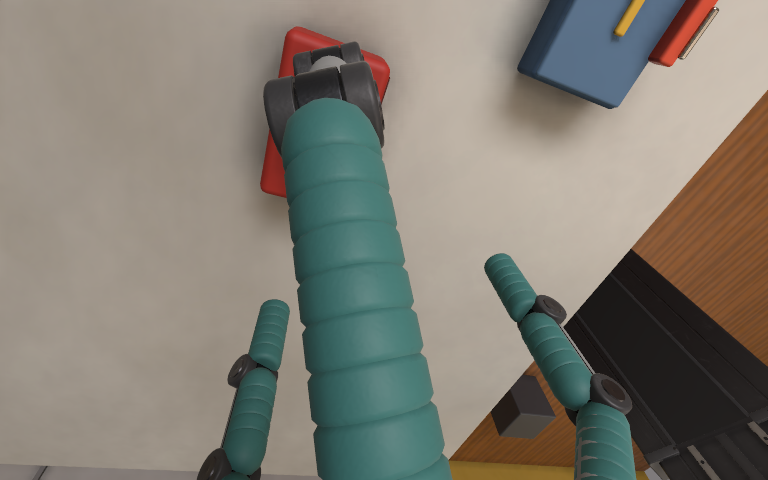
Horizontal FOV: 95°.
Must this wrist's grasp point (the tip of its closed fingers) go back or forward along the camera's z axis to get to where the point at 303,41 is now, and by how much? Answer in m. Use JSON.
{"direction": "forward", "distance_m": 0.107}

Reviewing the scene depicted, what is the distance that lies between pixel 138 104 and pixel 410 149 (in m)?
0.271

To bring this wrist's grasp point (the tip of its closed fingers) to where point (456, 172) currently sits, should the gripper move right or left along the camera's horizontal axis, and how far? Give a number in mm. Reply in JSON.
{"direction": "right", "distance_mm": 90}

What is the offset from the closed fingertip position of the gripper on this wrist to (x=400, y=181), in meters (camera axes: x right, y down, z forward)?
(0.024, -0.064, 0.239)

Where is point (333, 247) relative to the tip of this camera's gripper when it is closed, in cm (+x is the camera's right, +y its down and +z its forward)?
(-0.1, 0.5, -13.1)

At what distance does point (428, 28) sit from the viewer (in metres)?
0.330

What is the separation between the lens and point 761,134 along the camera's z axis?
127.3 centimetres

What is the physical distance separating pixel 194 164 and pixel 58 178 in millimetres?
140

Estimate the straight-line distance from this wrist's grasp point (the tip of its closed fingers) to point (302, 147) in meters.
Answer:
0.126

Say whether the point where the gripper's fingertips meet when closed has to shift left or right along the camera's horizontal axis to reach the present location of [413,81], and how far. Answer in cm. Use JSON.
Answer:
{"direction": "right", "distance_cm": 3.4}

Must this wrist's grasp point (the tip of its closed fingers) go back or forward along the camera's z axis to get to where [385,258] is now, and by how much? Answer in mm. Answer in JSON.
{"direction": "back", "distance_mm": 129}

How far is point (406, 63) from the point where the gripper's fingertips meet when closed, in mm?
239

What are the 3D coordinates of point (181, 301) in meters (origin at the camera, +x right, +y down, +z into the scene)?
(-0.274, 0.083, 0.482)

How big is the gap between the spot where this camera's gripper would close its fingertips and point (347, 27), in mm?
241

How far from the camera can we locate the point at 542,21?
32.8 cm

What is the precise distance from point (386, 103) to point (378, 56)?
1.90 inches

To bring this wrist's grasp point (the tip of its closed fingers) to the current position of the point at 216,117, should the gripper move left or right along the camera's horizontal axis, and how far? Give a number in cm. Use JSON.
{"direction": "left", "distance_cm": 16.2}

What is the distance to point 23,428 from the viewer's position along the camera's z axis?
60.1 cm

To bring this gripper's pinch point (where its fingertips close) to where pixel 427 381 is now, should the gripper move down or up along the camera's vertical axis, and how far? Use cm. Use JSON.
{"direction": "down", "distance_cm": 2.1}

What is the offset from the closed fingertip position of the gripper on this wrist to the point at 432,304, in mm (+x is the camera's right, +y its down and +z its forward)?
(78, 101, 359)
